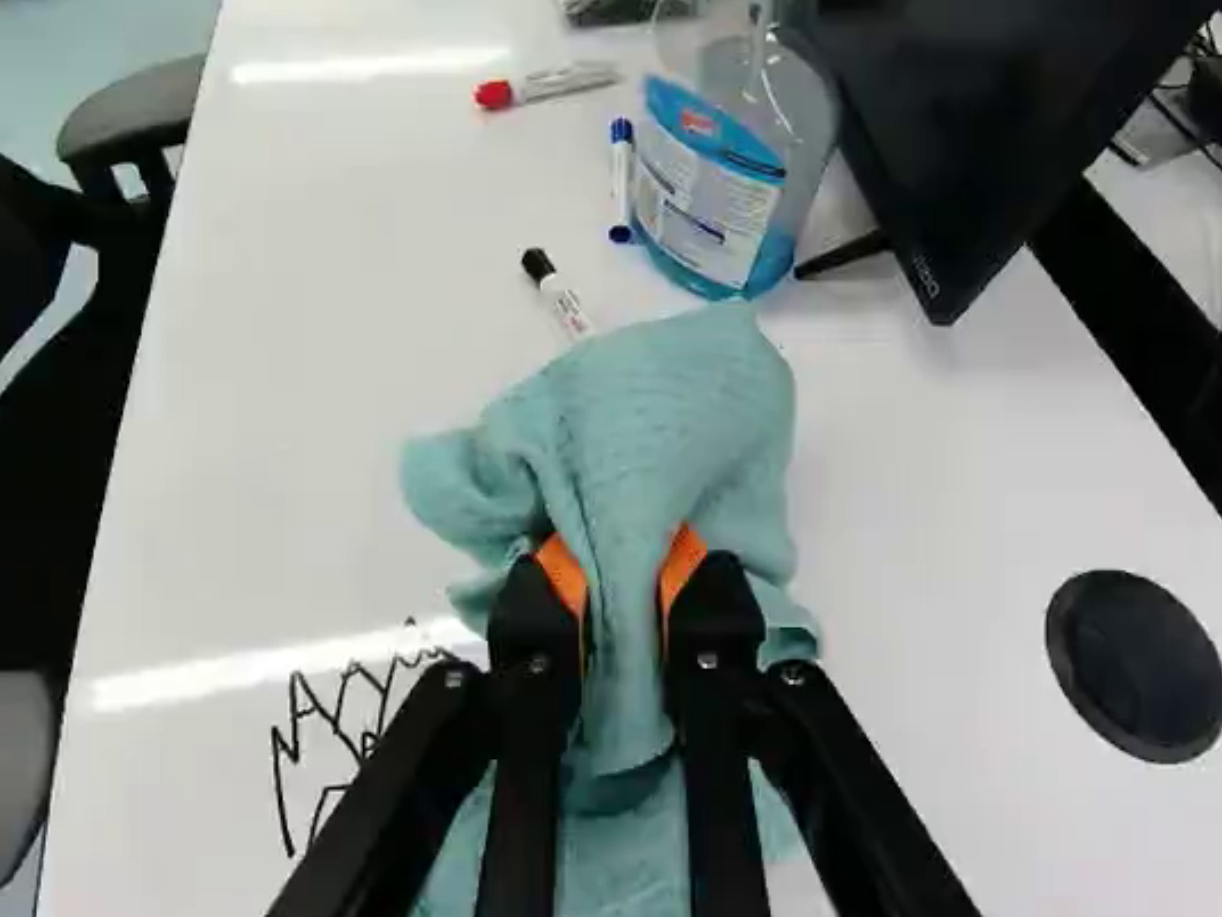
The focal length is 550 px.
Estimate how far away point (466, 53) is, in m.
0.48
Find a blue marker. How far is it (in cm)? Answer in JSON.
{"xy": [621, 131], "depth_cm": 41.8}
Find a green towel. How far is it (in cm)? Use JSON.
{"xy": [655, 427], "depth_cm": 13.7}
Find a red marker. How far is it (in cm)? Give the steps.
Pixel: (584, 74)
Opposite edges: (475, 100), (613, 68)
Size in the image = √((613 − 475)² + (100 − 68)²) = 142 px
Real size ≈ 11.9 cm
Depth = focal length × real size / size in the image = 550 × 11.9 / 142 = 46.1 cm
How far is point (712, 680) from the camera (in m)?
0.12
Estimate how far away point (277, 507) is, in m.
0.29
